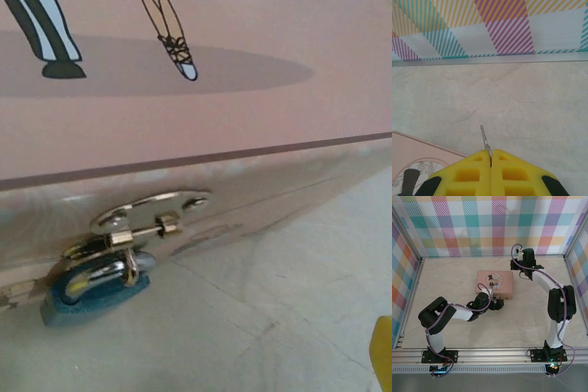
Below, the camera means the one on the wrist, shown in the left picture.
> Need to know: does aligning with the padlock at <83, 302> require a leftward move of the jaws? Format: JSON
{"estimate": true}
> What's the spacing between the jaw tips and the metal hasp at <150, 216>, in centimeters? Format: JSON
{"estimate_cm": 4.0}
